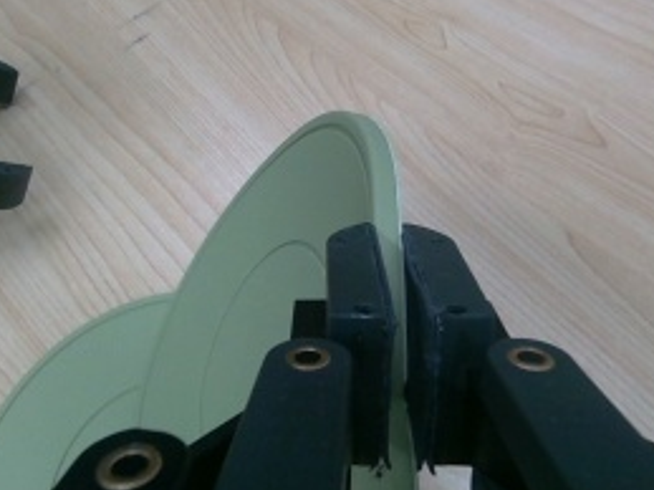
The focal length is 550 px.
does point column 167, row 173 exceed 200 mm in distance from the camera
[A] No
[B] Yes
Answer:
[B]
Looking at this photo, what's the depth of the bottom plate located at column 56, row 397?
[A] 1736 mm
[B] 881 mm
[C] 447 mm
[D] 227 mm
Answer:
[D]
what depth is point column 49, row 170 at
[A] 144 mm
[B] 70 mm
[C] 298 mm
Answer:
[C]
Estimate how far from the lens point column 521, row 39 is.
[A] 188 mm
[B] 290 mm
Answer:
[B]
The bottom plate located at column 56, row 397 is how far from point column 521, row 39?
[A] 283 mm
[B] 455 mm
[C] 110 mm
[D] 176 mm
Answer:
[A]
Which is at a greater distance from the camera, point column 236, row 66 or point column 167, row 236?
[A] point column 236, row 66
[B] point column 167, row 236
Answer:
[A]
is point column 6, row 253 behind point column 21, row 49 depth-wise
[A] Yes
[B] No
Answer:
[B]
